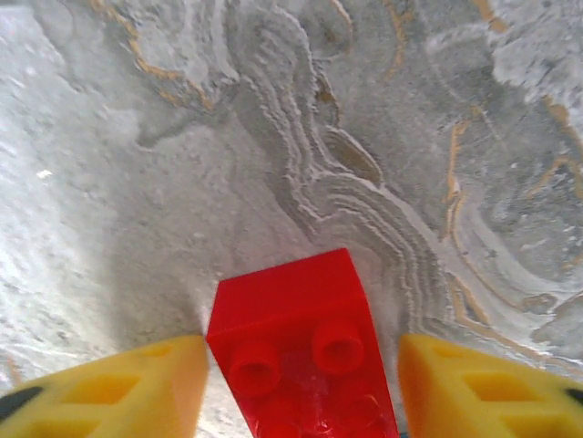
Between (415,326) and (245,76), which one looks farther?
(415,326)

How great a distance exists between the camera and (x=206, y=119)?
70mm

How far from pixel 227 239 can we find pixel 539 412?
0.065 metres

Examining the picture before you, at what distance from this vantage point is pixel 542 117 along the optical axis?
74 mm

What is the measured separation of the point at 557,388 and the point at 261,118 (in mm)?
73

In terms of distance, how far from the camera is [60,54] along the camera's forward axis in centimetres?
6.4

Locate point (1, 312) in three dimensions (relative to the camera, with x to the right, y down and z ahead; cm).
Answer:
(-7.0, 2.2, 8.4)

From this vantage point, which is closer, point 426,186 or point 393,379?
point 426,186

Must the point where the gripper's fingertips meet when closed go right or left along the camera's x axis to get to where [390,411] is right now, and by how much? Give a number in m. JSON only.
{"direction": "right", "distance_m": 0.020}

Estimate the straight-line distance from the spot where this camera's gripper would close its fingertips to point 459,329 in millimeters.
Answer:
43

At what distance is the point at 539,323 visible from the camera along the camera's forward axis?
0.314 ft

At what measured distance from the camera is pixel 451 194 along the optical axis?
80 mm

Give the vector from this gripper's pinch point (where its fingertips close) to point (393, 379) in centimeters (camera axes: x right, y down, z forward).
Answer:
(2.6, 1.0, 0.7)

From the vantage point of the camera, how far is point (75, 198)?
7.4 centimetres

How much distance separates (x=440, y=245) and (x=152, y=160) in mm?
67

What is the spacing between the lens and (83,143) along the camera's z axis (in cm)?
7.0

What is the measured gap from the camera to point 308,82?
6.9cm

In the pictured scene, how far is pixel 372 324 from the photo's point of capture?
0.070 metres

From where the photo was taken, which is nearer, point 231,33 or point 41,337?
point 231,33

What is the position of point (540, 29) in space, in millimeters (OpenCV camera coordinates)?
(47, -36, 68)

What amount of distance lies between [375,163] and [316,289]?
0.095ft

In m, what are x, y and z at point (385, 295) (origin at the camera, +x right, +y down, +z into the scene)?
(0.022, 0.019, 0.089)

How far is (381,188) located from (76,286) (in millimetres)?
73

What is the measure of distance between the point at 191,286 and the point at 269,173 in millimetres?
33
